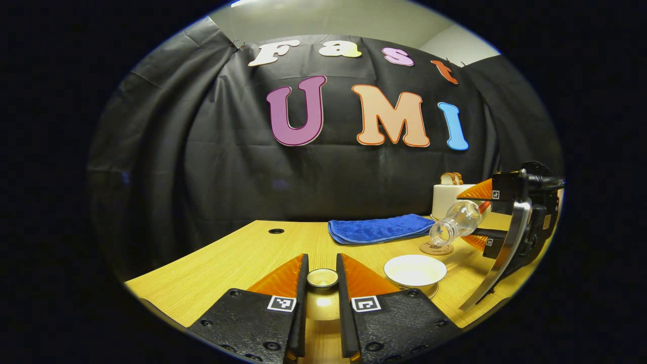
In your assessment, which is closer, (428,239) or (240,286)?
(240,286)

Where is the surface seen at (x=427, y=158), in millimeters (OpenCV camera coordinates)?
(456, -130, 581)

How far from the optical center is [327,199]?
0.623m

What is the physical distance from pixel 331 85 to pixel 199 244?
0.985 metres

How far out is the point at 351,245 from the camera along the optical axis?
387 mm

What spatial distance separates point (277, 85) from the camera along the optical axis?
1.918ft

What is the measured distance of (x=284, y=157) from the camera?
61.4cm

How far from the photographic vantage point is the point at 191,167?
511 mm

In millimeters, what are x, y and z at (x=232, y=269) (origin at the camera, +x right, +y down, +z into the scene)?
(-171, 182, 234)

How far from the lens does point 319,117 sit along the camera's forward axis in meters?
0.575

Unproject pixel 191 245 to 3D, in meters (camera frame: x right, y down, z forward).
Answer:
(-0.576, 0.302, 0.492)

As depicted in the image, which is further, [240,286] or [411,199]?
[411,199]

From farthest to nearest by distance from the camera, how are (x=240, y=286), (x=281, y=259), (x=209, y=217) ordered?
(x=209, y=217) > (x=281, y=259) > (x=240, y=286)

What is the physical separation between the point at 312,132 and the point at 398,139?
341mm

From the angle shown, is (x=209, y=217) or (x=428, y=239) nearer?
(x=428, y=239)

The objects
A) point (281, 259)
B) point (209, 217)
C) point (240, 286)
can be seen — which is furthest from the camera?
point (209, 217)

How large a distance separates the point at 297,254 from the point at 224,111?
0.717 meters

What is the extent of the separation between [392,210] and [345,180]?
0.792ft

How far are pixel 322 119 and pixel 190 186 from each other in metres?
0.630

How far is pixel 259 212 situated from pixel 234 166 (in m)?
0.240

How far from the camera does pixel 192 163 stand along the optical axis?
1.678ft

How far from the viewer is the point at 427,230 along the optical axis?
39.0 centimetres

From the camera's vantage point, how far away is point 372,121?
57.2 cm
